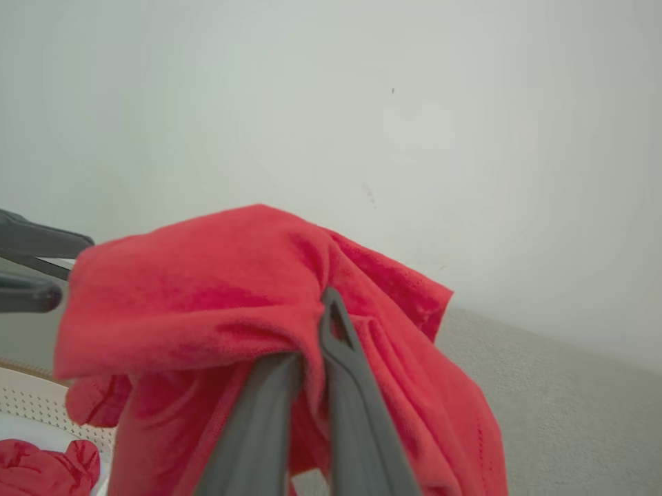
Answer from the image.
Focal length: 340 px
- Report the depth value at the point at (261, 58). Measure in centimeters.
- 53.4 cm.
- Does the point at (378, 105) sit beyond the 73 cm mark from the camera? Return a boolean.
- False
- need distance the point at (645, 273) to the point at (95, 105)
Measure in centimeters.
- 100.8 cm.
